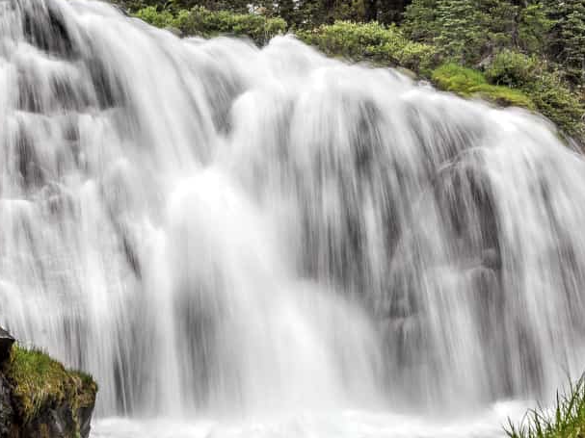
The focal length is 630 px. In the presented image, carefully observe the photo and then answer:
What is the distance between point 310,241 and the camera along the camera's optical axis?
485 inches

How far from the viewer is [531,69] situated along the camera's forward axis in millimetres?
19086

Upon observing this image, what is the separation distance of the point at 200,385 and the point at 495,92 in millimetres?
12064

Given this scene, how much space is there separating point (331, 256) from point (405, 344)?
87.3 inches

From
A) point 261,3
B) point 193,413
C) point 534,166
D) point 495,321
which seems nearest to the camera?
point 193,413

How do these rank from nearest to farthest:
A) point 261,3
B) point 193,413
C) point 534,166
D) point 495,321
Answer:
1. point 193,413
2. point 495,321
3. point 534,166
4. point 261,3

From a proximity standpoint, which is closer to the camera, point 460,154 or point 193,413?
point 193,413

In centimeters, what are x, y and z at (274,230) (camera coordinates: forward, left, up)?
(1231, 35, -23)

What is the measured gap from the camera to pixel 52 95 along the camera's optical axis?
12931 millimetres

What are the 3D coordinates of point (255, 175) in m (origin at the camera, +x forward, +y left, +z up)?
(13.25, 0.75, 0.90)

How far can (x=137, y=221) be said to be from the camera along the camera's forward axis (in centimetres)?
1151

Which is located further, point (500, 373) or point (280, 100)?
point (280, 100)

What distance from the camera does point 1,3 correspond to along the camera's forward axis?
48.9 feet

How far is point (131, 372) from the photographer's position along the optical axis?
9894mm

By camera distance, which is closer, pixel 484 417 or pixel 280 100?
pixel 484 417

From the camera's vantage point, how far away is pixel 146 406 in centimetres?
965

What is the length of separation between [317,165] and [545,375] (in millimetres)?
5994

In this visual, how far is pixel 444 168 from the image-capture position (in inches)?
507

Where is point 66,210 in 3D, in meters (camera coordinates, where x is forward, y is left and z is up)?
(11.13, 3.88, 0.15)

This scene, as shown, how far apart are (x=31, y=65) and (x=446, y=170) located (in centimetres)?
880

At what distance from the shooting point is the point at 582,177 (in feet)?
45.8

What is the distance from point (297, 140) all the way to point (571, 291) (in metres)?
6.35

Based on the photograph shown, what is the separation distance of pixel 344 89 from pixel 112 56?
541 centimetres
